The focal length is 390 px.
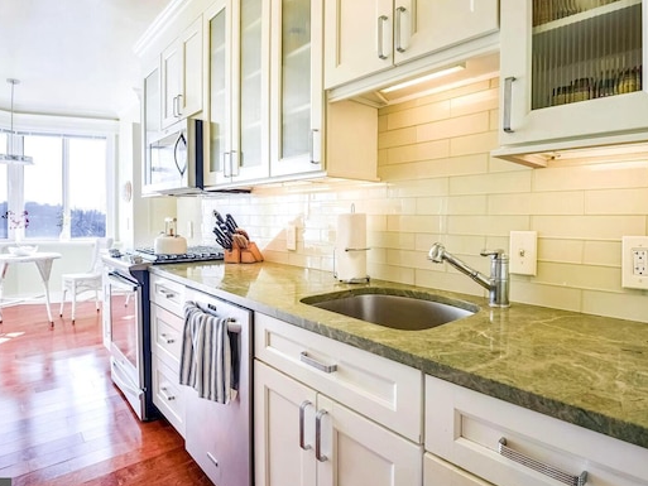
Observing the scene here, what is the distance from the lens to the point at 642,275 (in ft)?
3.33

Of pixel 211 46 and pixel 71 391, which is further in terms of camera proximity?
pixel 71 391

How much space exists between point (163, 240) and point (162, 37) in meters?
1.51

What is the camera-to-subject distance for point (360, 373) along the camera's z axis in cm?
97

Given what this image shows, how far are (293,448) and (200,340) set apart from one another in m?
0.55

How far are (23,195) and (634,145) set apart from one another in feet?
21.7

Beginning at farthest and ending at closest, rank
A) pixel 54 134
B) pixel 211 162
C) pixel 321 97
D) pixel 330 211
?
pixel 54 134
pixel 211 162
pixel 330 211
pixel 321 97

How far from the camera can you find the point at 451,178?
144cm

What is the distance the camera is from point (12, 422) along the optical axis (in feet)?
7.36

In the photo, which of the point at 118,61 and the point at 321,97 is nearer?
the point at 321,97

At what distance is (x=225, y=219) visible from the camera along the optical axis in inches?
112

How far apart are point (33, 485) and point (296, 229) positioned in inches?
65.2

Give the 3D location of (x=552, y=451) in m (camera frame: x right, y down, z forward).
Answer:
(0.38, 0.34, 0.64)

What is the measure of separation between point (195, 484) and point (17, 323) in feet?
12.6

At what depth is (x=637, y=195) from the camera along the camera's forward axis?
103cm

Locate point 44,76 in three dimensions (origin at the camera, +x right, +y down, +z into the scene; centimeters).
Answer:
(-286, -171, 397)

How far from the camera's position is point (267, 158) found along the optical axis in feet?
5.95

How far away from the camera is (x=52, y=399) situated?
2.53 metres

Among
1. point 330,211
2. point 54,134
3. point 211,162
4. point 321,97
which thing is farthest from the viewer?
point 54,134

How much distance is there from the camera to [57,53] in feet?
11.1

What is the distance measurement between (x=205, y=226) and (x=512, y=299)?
259cm

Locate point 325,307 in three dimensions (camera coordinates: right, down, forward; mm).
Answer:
(5, 240, 1452)

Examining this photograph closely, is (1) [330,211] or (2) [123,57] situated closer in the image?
(1) [330,211]
